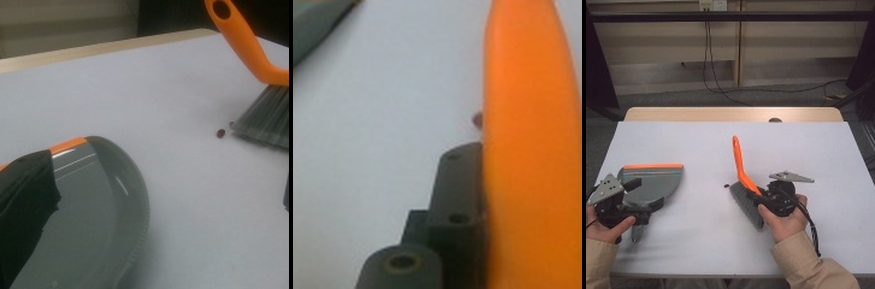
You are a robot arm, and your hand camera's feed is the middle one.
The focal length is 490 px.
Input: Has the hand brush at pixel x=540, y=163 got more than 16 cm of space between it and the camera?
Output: No.
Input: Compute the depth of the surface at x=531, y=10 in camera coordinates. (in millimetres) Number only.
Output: 105
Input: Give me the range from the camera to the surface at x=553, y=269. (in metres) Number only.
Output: 0.075
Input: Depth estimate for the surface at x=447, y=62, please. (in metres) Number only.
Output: 0.237
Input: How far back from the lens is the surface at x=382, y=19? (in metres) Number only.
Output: 0.284
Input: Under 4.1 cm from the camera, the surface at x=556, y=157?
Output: No.
